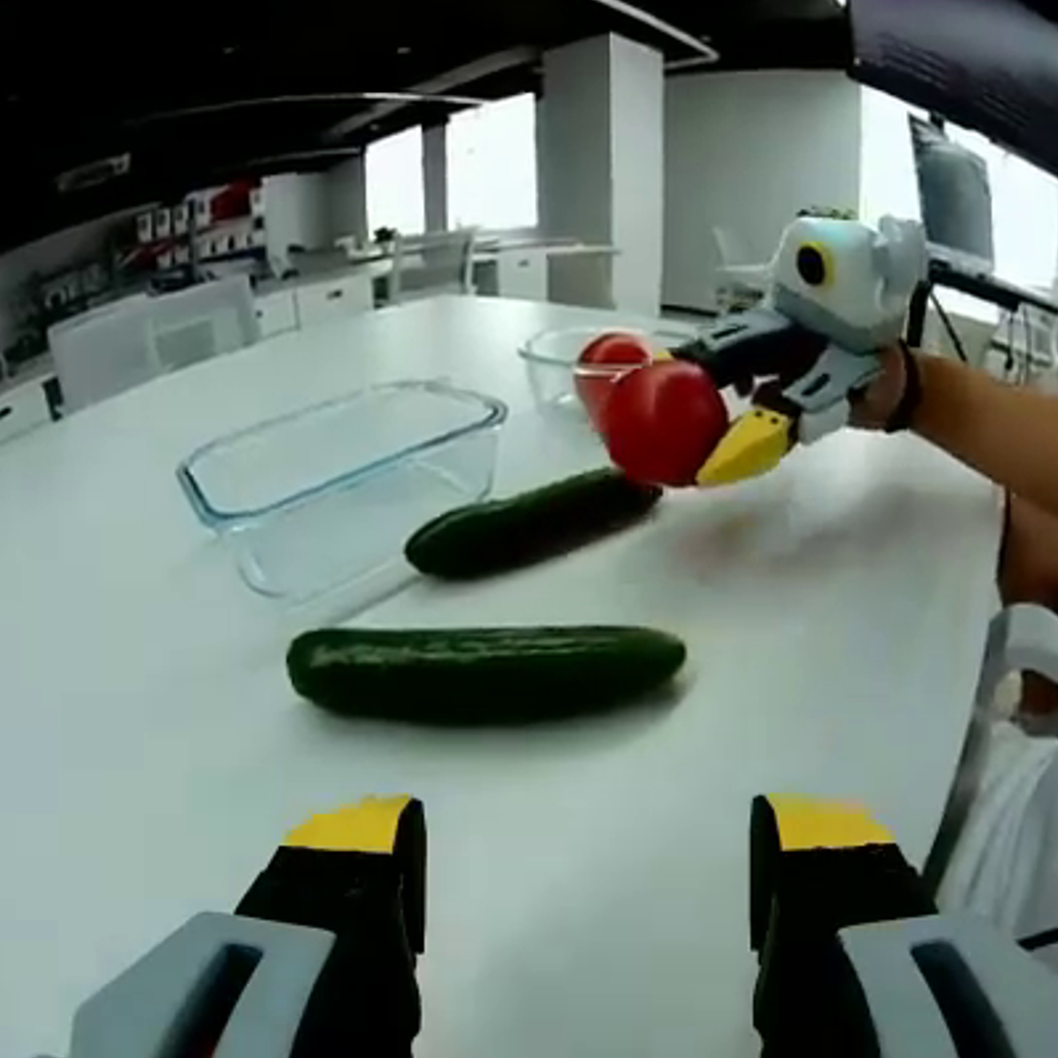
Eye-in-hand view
Along the camera's left-right direction, which way would the red tomato @ column 664, row 412 have to move to get closer to the cucumber @ column 412, row 674: left or right?
left
If I poke the left side of the red tomato @ column 664, row 412, as seen in the image, does it move closer to the cucumber @ column 412, row 674?
no
Which side of the photo, bottom or top, should a crop start from so that the cucumber @ column 412, row 674 disappears before the red tomato @ column 664, row 412?
bottom
